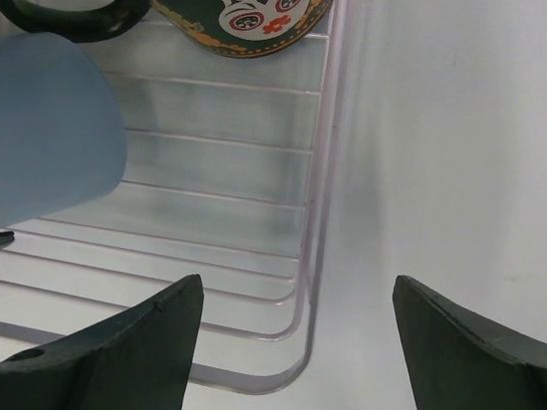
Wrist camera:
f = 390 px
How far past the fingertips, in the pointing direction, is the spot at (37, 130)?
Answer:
Around 4.2cm.
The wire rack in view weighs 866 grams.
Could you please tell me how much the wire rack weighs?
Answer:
The wire rack weighs 866 grams.
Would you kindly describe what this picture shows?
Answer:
A gripper's two dark fingers reach in near a pale wire rack on a light surface, with a rounded blue item and a green decorated item in the rack.
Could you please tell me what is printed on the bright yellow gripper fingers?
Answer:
The gripper fingers are not yellow but dark, and no printing is visible on them.
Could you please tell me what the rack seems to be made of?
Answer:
The rack seems to be made of coated metal wire.
